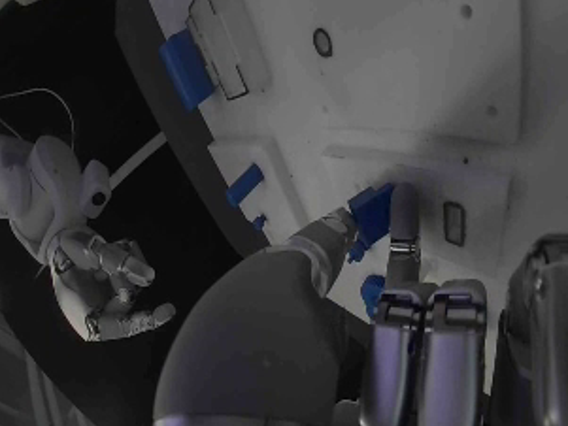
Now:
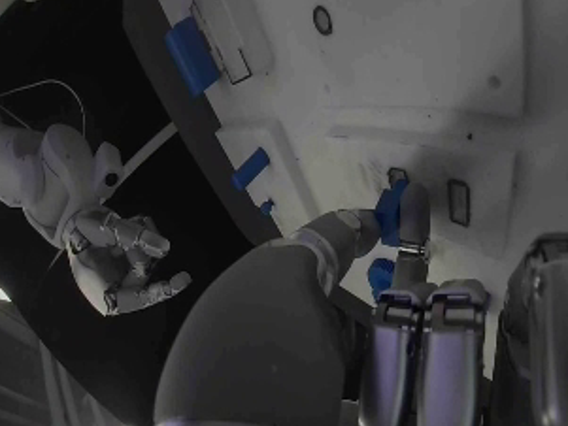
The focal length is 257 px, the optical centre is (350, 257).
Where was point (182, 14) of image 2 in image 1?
[177, 26]
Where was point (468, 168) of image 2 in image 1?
[464, 190]
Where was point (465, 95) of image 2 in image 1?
[462, 121]
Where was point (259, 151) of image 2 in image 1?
[253, 168]
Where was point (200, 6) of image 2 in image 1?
[197, 20]
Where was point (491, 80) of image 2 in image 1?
[489, 109]
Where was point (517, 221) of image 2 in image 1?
[511, 240]
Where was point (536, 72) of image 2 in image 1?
[531, 100]
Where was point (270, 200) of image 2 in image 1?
[263, 216]
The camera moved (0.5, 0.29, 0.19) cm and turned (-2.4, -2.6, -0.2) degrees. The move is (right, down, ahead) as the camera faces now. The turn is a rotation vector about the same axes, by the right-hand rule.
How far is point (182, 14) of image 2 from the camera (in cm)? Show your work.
In image 1: (177, 26)
Lens distortion: too large to triangulate
Depth ≈ 18.3 cm
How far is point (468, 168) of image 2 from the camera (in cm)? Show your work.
In image 1: (464, 190)
Lens distortion: too large to triangulate
Depth ≈ 10.7 cm
